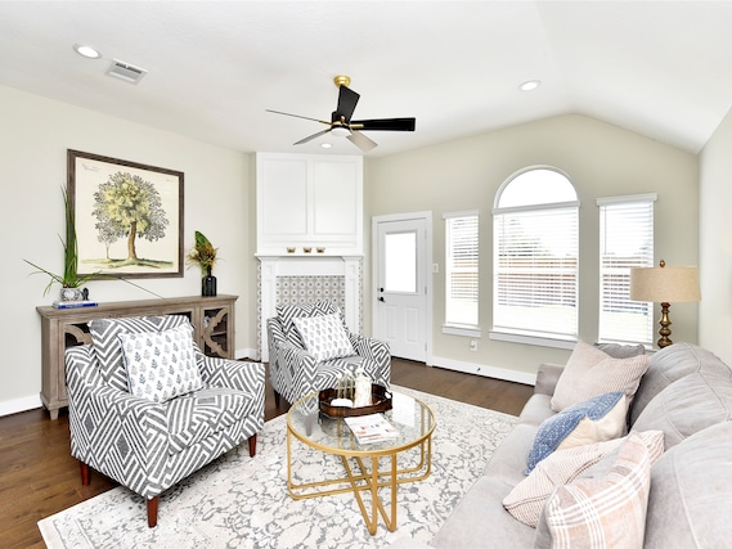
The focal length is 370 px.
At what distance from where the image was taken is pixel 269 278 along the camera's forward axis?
16.3ft

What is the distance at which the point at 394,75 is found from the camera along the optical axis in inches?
117

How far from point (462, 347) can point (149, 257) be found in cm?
383

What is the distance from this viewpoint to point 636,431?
1.39 meters

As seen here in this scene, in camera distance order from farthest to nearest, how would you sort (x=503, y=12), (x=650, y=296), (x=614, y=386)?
(x=650, y=296)
(x=503, y=12)
(x=614, y=386)

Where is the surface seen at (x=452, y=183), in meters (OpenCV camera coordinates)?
(1.07, -1.14, 4.74)

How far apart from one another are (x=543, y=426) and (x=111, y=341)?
2.36 meters

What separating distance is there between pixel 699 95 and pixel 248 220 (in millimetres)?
4612

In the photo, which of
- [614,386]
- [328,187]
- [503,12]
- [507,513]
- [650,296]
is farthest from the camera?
[328,187]

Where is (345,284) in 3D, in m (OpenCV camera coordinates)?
(-0.30, 0.14, 5.20)

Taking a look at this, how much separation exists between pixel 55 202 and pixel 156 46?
6.36ft

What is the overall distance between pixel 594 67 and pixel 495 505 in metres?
2.89

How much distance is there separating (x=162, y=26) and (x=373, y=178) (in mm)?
3457

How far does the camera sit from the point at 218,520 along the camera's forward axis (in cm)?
186

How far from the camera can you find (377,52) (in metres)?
2.63

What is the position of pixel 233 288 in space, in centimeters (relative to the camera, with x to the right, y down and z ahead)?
(-180, 19, 497)

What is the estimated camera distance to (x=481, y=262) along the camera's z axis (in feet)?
14.8

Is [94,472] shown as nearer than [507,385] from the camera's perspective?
Yes

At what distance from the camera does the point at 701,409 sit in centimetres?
122

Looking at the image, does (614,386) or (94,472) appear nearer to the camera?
(614,386)

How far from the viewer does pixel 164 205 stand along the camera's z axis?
421cm

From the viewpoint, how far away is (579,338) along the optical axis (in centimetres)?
392

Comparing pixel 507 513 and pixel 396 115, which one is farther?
pixel 396 115
